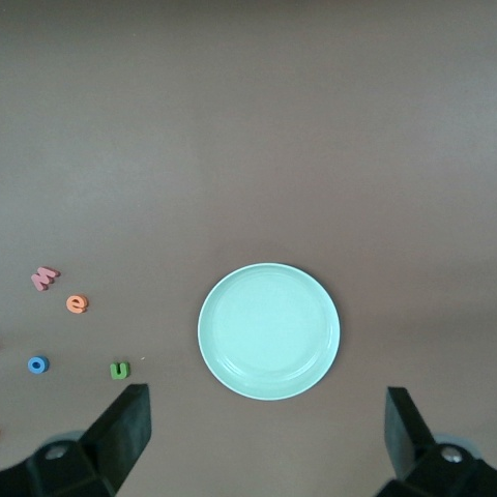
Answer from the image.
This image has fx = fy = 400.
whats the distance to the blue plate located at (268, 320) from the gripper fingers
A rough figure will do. Approximately 0.41 metres.
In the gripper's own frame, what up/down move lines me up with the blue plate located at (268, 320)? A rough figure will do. Down: 0.09 metres.
